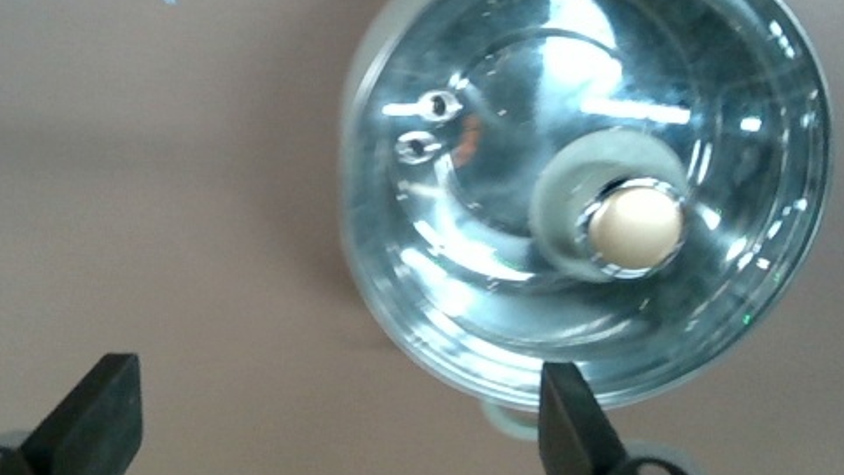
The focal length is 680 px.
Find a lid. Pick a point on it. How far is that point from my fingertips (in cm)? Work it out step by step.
Where the fingertips would meet: pixel (341, 395), depth ≈ 16.4 cm
Lid: pixel (585, 118), depth ≈ 40.6 cm
Forward = object depth − fingertip depth = 40.6 − 16.4 = 24.2 cm
Right of the fingertips ≈ 13.1 cm
Down from the fingertips ≈ -7.5 cm
Distance = √(forward² + right² + down²) = √(24.2² + 13.1² + (-7.5)²) = 28.5 cm
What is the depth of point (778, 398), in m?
0.517
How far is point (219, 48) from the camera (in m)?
0.439
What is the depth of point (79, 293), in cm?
47.7
